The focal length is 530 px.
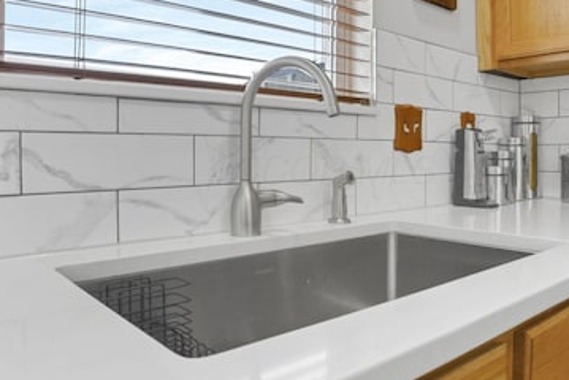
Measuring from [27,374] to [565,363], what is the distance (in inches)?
28.6

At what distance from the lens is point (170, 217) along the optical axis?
1060 millimetres

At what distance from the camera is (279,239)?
1.07 metres

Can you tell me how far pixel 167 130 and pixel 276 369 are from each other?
27.9 inches

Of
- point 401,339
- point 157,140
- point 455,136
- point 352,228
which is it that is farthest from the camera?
point 455,136

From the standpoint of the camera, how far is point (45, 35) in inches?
37.3

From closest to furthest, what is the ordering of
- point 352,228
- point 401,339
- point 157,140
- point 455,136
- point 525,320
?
1. point 401,339
2. point 525,320
3. point 157,140
4. point 352,228
5. point 455,136

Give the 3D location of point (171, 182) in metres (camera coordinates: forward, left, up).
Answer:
(1.06, 0.22, 0.02)

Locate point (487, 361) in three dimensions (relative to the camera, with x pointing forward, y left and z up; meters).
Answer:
(0.62, -0.25, -0.21)

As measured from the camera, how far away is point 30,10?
93 centimetres

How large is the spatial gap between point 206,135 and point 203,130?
0.5 inches

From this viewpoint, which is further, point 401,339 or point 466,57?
point 466,57

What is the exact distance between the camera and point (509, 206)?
1609 millimetres

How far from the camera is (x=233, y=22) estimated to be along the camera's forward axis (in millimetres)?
1194

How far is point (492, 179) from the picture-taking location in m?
1.59

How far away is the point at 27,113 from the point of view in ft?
2.96

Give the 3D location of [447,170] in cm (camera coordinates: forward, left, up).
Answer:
(164, -53, 6)

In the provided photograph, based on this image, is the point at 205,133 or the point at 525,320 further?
the point at 205,133

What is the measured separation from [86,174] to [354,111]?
69cm

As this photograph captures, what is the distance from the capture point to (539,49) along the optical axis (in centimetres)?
160

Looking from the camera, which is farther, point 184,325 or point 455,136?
point 455,136

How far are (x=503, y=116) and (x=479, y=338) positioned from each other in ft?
4.93

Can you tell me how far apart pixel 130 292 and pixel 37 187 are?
24cm
